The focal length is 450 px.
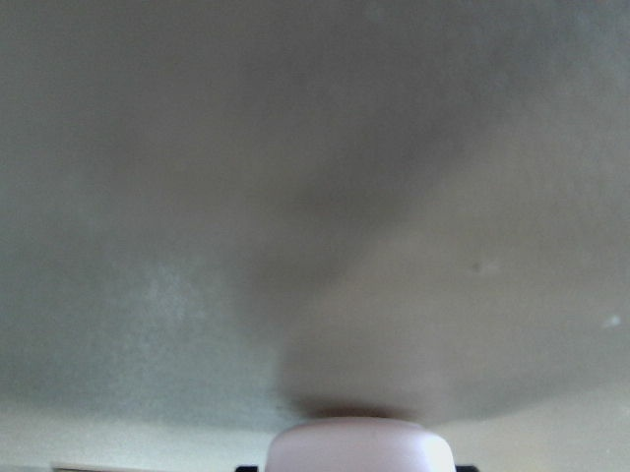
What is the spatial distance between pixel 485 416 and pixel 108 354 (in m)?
0.11

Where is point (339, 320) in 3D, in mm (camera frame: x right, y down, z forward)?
(4, 15, 80)

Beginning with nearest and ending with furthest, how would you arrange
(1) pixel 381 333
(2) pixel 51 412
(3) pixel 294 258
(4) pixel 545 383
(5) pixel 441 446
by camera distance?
(3) pixel 294 258, (1) pixel 381 333, (4) pixel 545 383, (5) pixel 441 446, (2) pixel 51 412

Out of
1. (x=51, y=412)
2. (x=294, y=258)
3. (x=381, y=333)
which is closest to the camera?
(x=294, y=258)

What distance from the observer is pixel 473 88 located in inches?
1.53

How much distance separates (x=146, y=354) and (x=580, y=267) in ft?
0.28

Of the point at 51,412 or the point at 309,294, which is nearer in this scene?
the point at 309,294

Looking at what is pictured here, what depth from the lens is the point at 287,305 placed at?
76 mm

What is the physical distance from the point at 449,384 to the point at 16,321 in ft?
0.31

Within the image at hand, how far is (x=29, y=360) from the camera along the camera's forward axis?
10.5 cm

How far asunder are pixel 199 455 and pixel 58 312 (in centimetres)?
17.3

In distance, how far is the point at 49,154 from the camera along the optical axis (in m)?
0.05

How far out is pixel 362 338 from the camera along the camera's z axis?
0.09 meters

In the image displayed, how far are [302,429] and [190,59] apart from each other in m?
0.12

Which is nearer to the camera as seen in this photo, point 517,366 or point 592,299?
point 592,299

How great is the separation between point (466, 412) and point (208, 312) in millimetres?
93

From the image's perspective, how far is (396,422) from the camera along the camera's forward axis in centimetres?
12.9

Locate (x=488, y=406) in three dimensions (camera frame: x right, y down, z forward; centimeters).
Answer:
(4.9, 4.9, 12.9)

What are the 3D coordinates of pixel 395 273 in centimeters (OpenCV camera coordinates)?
(1.1, 0.6, 6.6)

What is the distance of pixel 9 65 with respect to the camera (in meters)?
0.04

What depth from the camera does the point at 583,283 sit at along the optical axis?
6.7 centimetres

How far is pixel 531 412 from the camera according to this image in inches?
5.24

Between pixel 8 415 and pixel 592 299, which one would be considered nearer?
pixel 592 299
